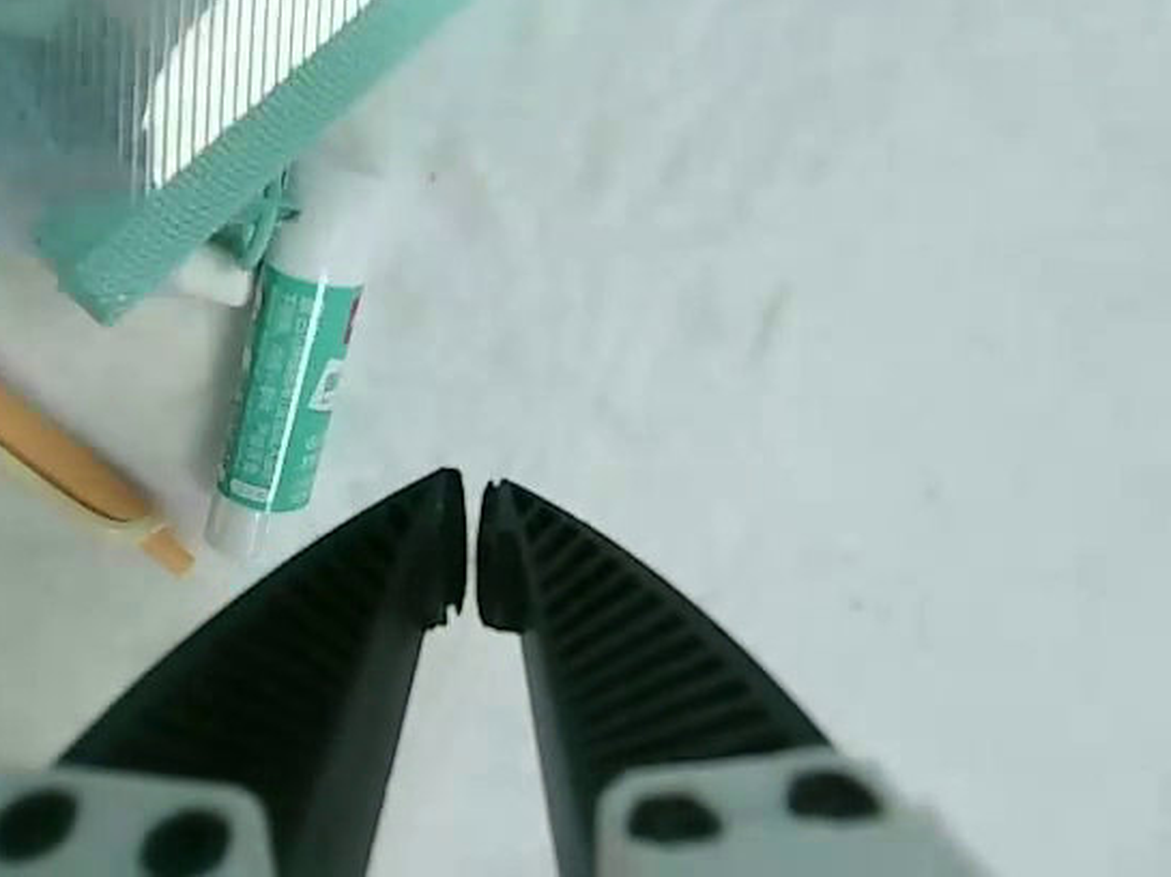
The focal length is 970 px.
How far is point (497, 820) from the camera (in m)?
0.234
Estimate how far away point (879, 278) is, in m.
0.195
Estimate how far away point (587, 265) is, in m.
0.192
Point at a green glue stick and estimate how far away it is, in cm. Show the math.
Location: (319, 254)
Edge pixels: (239, 560), (344, 163)
Apparent size = √((344 - 239)² + (560 - 163)²) = 411 px
Actual size ≈ 8.1 cm
Distance from the camera = focal length · actual size / apparent size = 970 · 8.1 / 411 = 19.1 cm
